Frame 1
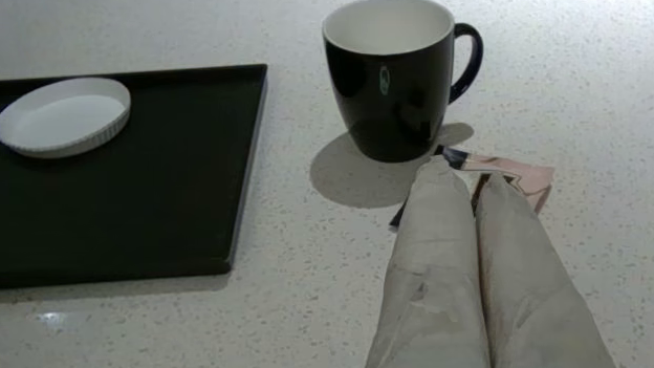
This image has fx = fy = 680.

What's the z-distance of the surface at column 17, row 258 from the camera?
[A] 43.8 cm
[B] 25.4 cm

A

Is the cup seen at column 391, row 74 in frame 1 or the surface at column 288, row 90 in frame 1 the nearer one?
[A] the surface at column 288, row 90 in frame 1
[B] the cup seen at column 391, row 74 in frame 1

B

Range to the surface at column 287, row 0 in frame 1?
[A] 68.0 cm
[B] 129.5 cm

A

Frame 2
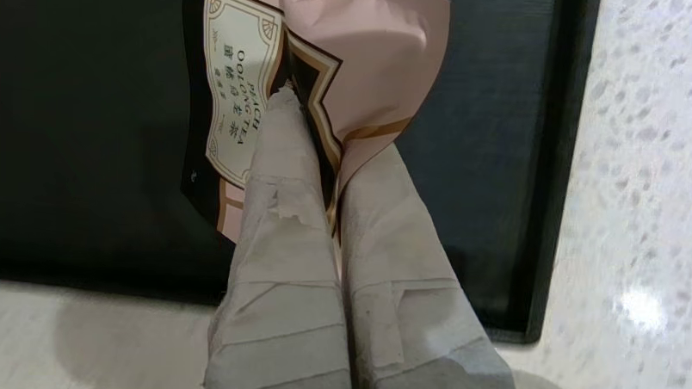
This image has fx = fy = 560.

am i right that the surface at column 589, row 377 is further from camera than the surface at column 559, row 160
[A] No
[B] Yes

B

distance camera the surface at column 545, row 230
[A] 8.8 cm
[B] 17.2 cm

B

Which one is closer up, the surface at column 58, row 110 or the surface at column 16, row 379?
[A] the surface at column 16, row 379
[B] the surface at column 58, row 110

B

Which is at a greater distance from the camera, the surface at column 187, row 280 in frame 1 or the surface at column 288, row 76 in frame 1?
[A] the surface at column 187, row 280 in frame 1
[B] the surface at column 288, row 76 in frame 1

B

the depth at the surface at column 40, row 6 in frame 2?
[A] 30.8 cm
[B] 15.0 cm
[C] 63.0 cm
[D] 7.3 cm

B

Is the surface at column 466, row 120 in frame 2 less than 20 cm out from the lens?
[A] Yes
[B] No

A

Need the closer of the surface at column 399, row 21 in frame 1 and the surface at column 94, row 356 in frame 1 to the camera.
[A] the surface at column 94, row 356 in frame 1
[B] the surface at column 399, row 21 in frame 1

A

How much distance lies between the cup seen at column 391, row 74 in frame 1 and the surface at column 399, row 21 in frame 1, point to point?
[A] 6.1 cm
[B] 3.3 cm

A

